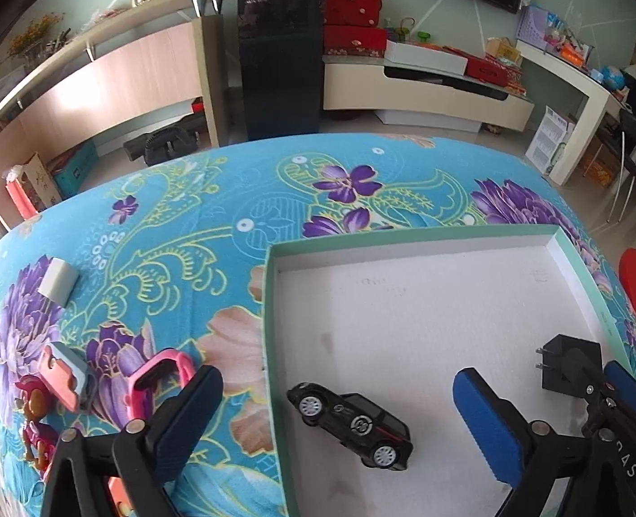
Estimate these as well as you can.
Q1. How far from the camera would you say the surface at <285, 100> is? Answer in centimetres.
A1. 102.1 centimeters.

Q2. How far from the camera would you say the surface at <394, 223> is? Answer in centimetres.
A2. 23.7 centimeters.

Q3. How far from the camera would you say the surface at <293, 303> is? Answer in centimetres.
A3. 19.1 centimeters.

Q4. How far from the camera would you say the surface at <183, 123> is? Answer in centimetres.
A4. 98.4 centimeters.

Q5. How far from the camera would you say the surface at <234, 143> is? Answer in centimetres.
A5. 110.7 centimeters.

Q6. How far from the camera would you say the surface at <165, 321> is? Answer in centimetres.
A6. 18.3 centimeters.

Q7. Give an estimate of the distance between the surface at <293, 303> and the surface at <394, 223>. Answer in centimetres.
A7. 11.5 centimeters.

